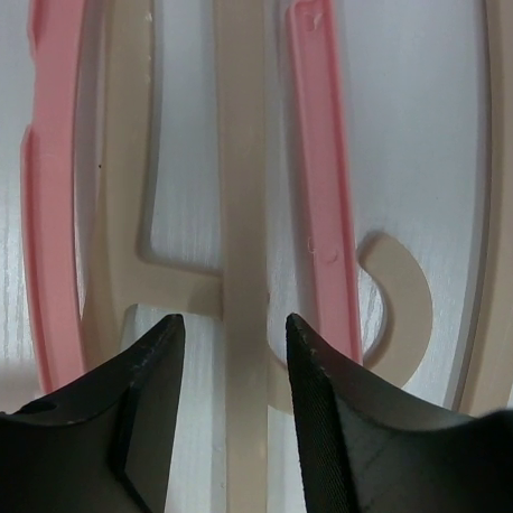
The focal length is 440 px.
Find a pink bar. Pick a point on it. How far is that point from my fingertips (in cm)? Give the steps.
Where the fingertips would meet: pixel (231, 326), depth: about 14.9 cm
Pink bar: pixel (310, 17), depth: about 14.1 cm
Ahead = object depth - fingertip depth = 14.1 - 14.9 = -0.8 cm
Right of the fingertips: about 2.6 cm
Down from the fingertips: about -10.1 cm
Total distance = sqrt(ahead^2 + right^2 + down^2) = sqrt((-0.8)^2 + 2.6^2 + (-10.1)^2) = 10.5 cm
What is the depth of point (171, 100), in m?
0.150
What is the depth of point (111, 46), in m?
0.140
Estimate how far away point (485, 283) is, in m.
0.160
